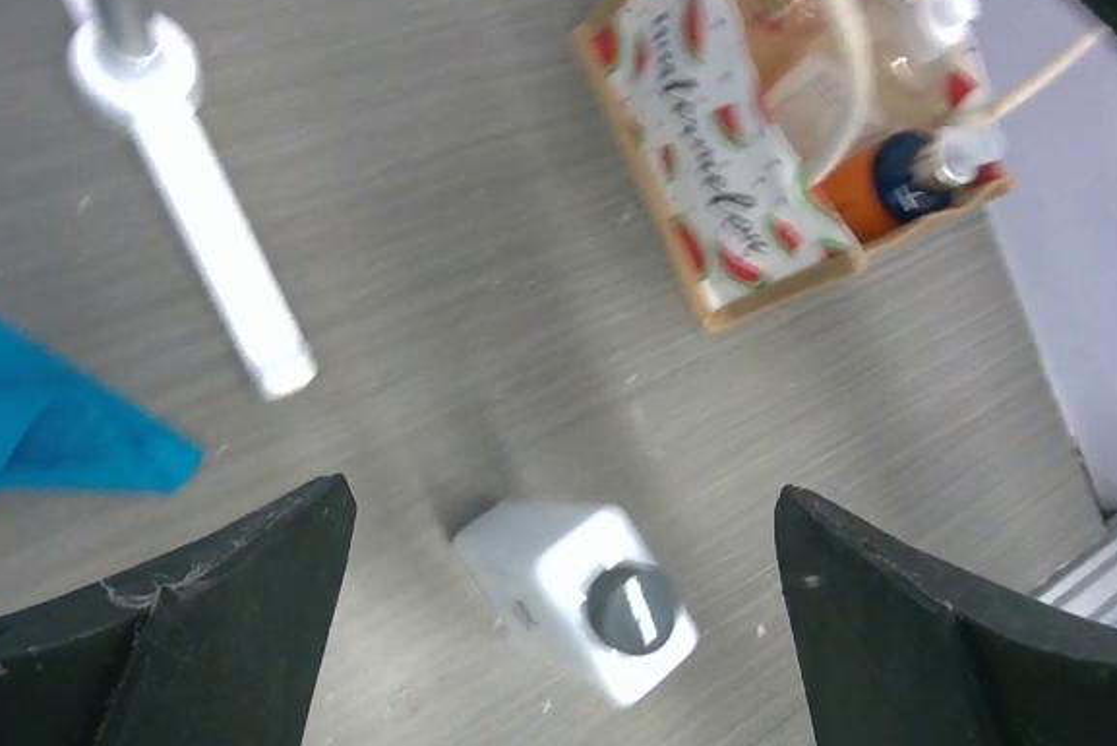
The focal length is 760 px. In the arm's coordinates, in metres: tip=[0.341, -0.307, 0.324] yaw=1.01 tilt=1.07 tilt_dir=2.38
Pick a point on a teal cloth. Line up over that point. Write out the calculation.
Teal cloth: at (51, 425)
Going straight down, the gripper lands at: (374, 512)
Gap right in the picture ≈ -0.160 m
Gap up in the picture ≈ 0.039 m
Picture right, in the arm's axes = (cos(yaw), sin(yaw)) = (cos(1.01), sin(1.01)) = (0.532, 0.847)
Picture up, in the arm's axes = (-sin(yaw), cos(yaw)) = (-0.847, 0.532)
Move = gap right × picture right + gap up × picture up = -0.160 × (0.532, 0.847) + 0.039 × (-0.847, 0.532) = (-0.118, -0.115) m
Target = tip + move = (0.341, -0.307) + (-0.118, -0.115) = (0.223, -0.422) m
Distance to move = √((-0.118)² + (-0.115)²) = 0.165 m
Lined up before the move (within 0.02 m)? 0.165 ≥ 0.02, so no
